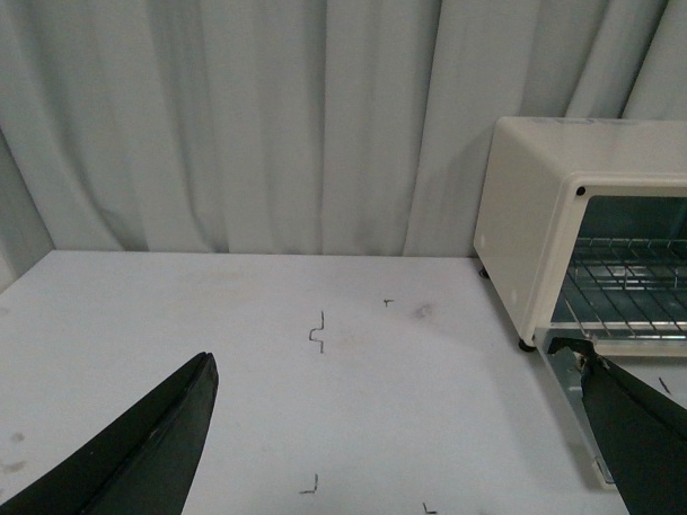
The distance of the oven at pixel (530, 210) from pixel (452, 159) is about 146 millimetres.
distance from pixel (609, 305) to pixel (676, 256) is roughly 164 millimetres
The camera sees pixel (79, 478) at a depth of 65 millimetres.
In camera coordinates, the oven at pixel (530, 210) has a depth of 423 millimetres.
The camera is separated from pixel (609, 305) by 467 millimetres.
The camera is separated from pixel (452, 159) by 540 millimetres.
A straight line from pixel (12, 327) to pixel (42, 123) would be 233 millimetres long.
